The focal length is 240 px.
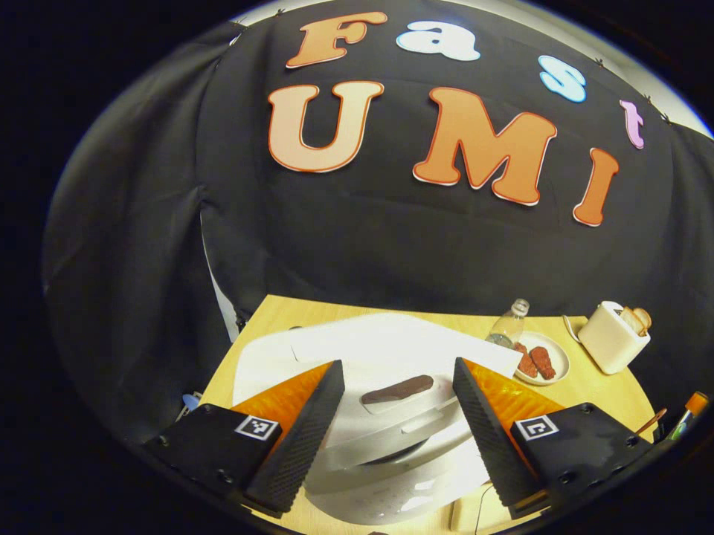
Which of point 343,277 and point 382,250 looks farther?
point 343,277

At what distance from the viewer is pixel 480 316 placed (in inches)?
24.39

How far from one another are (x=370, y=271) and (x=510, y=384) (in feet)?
1.98

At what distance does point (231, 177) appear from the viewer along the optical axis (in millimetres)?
628

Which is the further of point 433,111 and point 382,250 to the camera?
point 382,250

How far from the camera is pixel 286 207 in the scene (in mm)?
647

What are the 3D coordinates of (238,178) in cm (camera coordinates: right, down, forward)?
(-38.2, -30.9, 63.2)

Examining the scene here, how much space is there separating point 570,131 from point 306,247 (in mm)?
889

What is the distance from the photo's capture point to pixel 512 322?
1.093 feet

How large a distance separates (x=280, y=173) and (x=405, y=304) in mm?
582

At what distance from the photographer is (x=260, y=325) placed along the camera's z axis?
56.2 cm

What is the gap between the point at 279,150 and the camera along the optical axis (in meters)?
0.55

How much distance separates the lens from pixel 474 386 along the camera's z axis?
100mm

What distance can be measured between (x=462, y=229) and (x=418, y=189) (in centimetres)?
16.8

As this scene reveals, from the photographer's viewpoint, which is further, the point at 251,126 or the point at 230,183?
the point at 230,183

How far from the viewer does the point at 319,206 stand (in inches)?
24.36

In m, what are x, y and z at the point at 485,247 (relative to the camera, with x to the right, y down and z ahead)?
(0.352, -0.064, 0.587)

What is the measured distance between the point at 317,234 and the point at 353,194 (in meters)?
0.17

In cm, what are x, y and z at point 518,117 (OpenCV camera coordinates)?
(38.0, -44.2, 38.0)

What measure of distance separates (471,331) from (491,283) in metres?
0.19

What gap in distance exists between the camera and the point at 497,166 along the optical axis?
0.46 m
